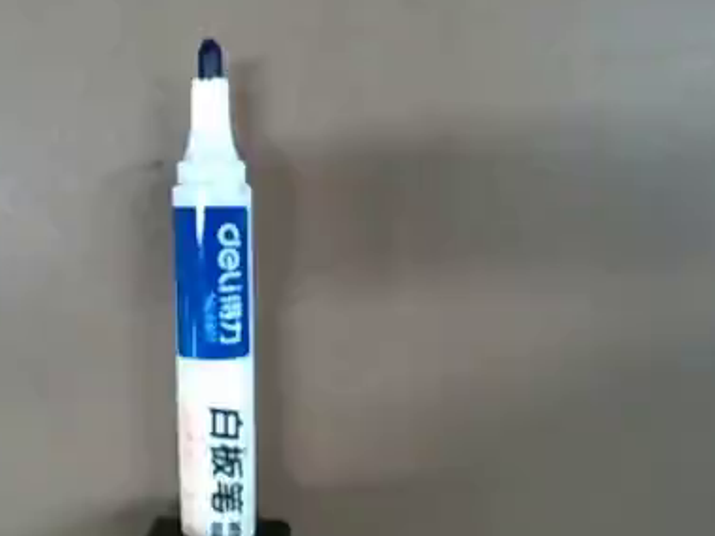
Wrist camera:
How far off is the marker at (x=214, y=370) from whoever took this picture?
127 millimeters

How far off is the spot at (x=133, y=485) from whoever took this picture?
155 millimeters

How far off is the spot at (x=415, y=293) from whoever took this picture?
158 millimeters

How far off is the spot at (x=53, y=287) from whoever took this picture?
150 millimeters

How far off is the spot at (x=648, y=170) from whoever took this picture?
161 millimeters

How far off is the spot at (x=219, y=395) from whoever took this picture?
127 millimeters

